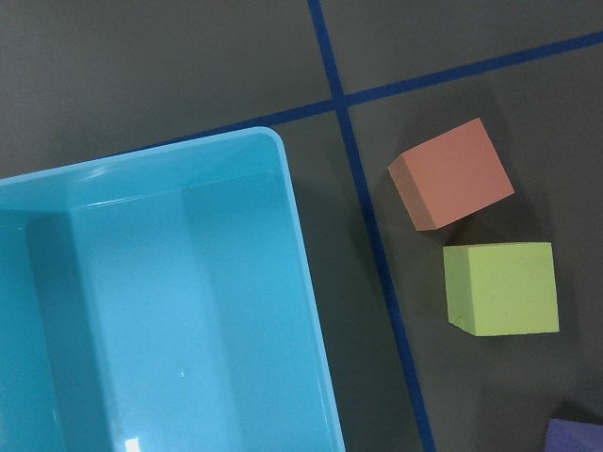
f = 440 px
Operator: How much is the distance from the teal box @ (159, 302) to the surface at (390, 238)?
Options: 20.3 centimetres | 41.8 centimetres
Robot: 20.3 centimetres
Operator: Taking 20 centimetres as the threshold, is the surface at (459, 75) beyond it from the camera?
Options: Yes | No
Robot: Yes
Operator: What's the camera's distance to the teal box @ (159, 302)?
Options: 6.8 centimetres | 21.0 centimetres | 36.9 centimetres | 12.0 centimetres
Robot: 36.9 centimetres
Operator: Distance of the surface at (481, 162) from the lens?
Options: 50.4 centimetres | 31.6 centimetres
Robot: 31.6 centimetres
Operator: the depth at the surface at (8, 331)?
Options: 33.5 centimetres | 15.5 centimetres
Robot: 33.5 centimetres
